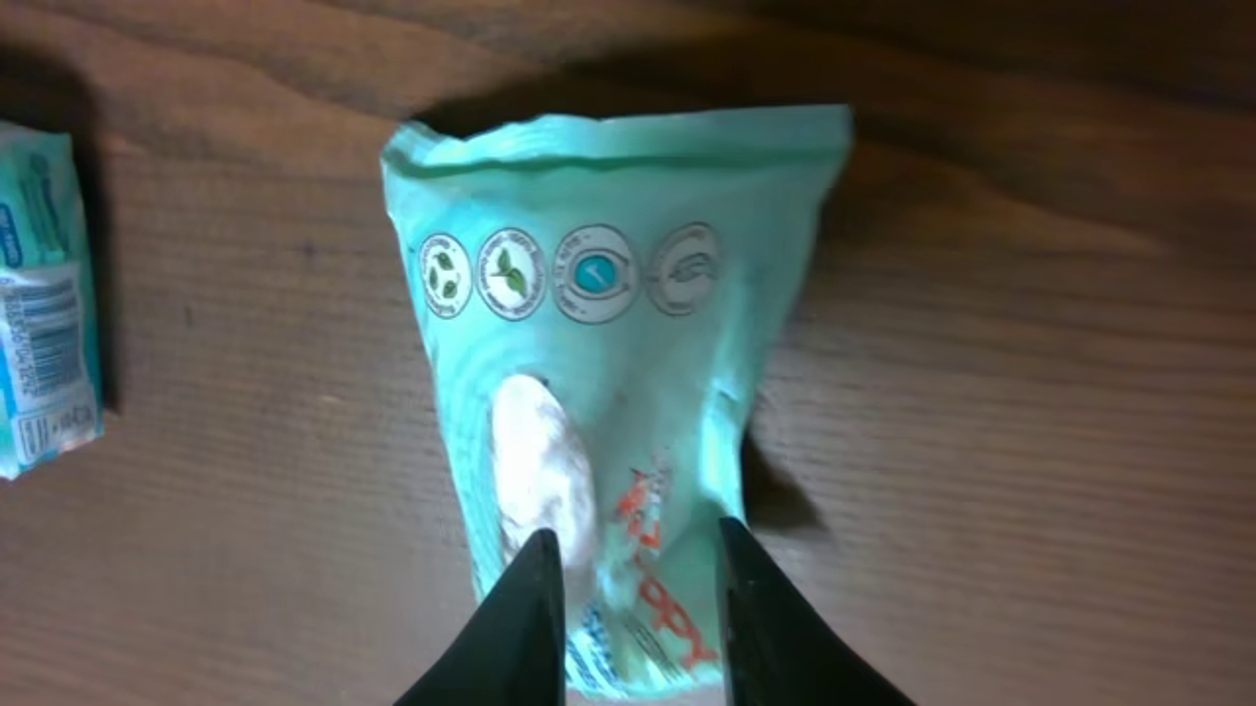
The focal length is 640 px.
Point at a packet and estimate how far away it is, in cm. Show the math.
Location: (50, 375)
Opposite edges: (52, 134), (52, 457)
Size in the image = 457 - 134 = 323 px
Physical size ≈ 7.3 cm
Distance from the camera = focal length · physical size / size in the image = 640 · 7.3 / 323 = 14.5 cm
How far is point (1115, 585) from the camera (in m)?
0.132
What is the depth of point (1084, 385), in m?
0.119
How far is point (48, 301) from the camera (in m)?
0.134
